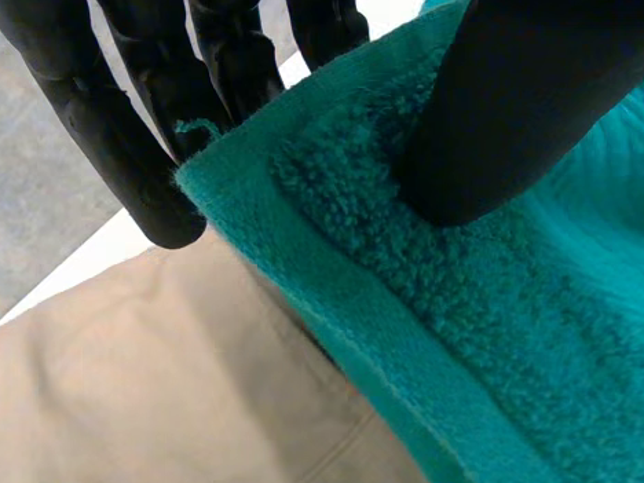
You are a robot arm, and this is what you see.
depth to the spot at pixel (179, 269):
25 cm
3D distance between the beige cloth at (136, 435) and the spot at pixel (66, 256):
39 cm
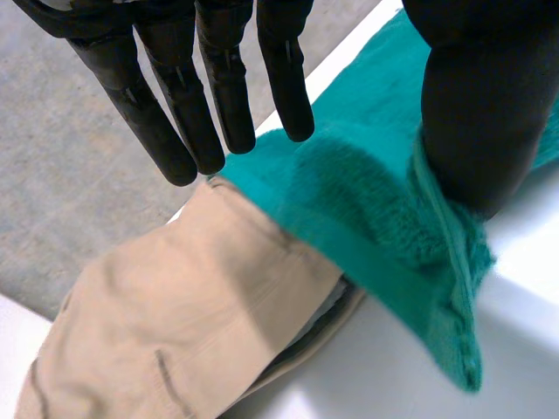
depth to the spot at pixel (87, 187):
51 cm
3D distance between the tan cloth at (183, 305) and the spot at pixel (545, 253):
17 cm
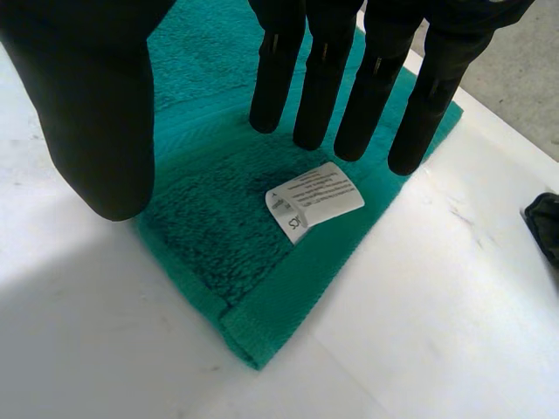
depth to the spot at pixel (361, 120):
14 cm
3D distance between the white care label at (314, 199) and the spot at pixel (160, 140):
7 cm
